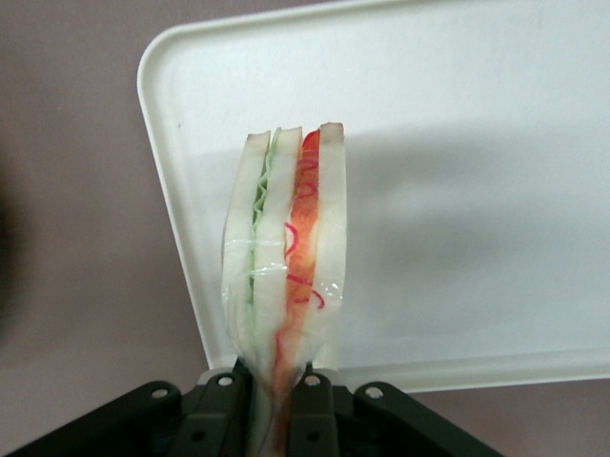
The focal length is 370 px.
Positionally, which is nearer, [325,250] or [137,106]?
[325,250]

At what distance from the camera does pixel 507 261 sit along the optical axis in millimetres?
255

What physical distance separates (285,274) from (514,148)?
0.587 feet

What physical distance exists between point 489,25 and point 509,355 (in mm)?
229

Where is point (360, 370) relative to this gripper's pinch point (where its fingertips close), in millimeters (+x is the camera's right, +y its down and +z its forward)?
(54, 56, 127)

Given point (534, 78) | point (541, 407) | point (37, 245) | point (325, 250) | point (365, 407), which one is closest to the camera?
point (365, 407)

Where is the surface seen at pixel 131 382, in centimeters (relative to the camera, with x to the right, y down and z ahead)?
(-14.7, 12.4, 30.6)

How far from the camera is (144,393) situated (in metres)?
0.108

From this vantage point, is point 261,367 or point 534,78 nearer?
point 261,367

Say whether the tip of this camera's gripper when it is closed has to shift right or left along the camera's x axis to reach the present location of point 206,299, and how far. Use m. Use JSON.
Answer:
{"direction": "left", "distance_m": 0.062}

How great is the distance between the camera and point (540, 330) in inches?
10.73

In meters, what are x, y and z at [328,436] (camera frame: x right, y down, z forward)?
(0.005, 0.047, 0.086)

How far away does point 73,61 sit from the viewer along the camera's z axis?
223 mm

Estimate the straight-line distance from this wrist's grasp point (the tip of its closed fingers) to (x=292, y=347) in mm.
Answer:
43

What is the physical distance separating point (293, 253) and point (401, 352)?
0.185 meters

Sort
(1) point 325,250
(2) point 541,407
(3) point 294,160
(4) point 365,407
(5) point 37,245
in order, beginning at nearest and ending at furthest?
(4) point 365,407
(1) point 325,250
(3) point 294,160
(5) point 37,245
(2) point 541,407

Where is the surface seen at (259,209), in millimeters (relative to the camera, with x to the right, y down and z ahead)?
(-20, -10, 152)

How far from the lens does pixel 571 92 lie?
0.216 m

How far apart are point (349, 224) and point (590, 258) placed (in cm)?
16.7

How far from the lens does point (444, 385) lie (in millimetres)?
283

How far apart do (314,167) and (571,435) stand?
327 mm

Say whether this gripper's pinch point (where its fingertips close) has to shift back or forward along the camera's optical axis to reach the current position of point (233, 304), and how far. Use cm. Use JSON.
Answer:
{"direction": "back", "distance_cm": 3.1}

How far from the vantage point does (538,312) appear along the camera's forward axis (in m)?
0.268

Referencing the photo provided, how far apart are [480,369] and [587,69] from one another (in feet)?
0.705

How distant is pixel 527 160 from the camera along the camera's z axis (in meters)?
0.231

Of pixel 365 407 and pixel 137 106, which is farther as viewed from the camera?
pixel 137 106

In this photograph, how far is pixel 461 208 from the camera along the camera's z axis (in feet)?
0.796
